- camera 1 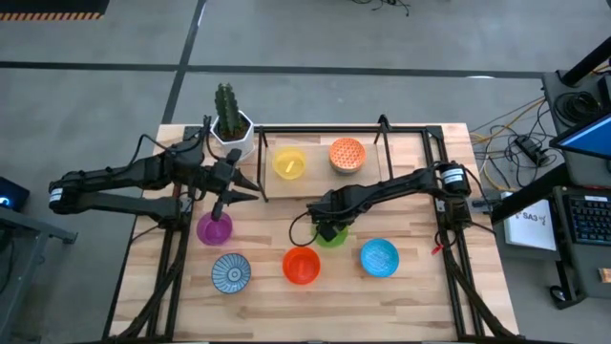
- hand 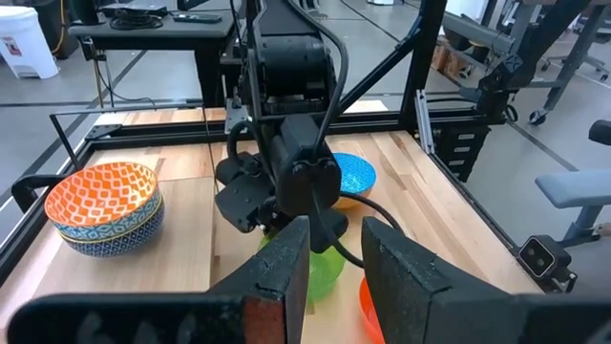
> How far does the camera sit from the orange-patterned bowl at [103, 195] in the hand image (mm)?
395 mm or so.
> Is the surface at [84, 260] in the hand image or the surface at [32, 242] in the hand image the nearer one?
That's the surface at [84, 260] in the hand image.
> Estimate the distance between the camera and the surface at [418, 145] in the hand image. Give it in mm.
Roughly 724 mm.
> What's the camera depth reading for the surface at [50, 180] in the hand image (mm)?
The camera is 531 mm from the surface at [50, 180] in the hand image.
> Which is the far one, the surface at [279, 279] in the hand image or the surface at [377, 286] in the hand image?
The surface at [377, 286] in the hand image, by depth.
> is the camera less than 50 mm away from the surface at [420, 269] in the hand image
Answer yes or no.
No
